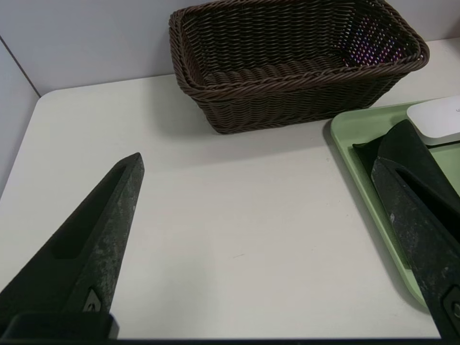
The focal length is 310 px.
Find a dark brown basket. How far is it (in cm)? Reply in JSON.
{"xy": [283, 63], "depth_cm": 50.4}
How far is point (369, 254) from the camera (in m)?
0.309
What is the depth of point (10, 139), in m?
0.421
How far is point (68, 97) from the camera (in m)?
0.498
